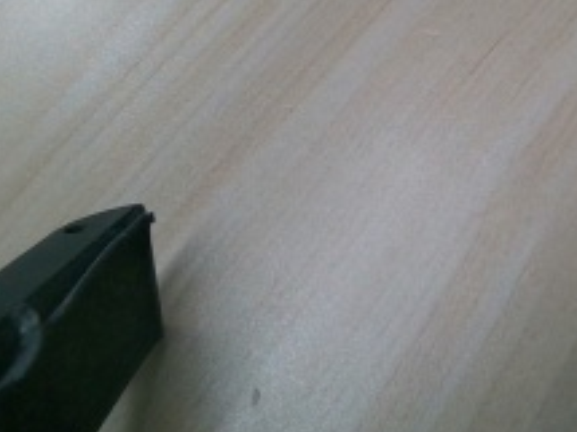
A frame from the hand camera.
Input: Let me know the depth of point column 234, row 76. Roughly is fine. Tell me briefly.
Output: The range from the camera to point column 234, row 76 is 0.12 m.
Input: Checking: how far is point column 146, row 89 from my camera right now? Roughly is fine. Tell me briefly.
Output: The depth of point column 146, row 89 is 0.13 m.
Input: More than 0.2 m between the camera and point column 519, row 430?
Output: nope
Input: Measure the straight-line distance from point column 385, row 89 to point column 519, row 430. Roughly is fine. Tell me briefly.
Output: Between point column 385, row 89 and point column 519, row 430, the distance is 0.07 m.
